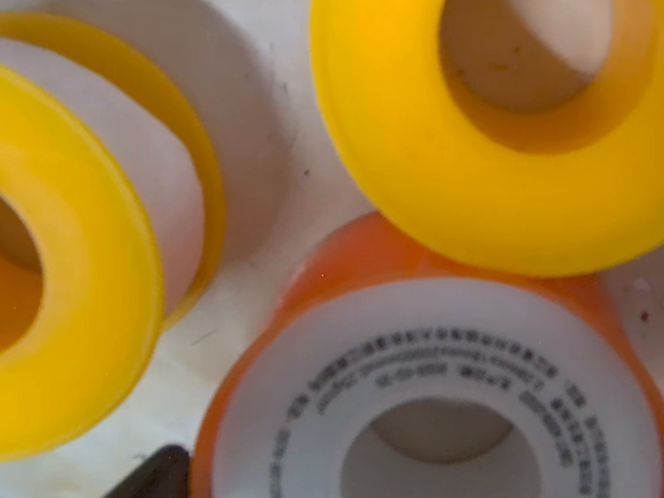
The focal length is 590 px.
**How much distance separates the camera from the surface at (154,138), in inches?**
~3.8 in

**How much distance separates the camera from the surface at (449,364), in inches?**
~3.5 in

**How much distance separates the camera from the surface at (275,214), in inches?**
~4.3 in

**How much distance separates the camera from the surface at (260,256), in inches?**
~4.5 in

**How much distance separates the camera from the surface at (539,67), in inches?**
~3.5 in

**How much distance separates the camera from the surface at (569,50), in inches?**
~3.4 in

